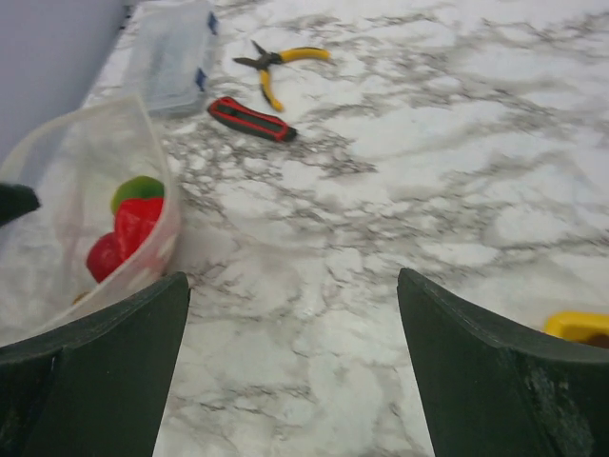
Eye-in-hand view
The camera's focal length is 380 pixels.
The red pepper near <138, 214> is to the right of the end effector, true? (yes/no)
No
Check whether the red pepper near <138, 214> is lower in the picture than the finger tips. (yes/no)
No
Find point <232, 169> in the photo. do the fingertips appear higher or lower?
Lower
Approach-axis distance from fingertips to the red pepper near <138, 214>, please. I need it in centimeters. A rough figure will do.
18 centimeters
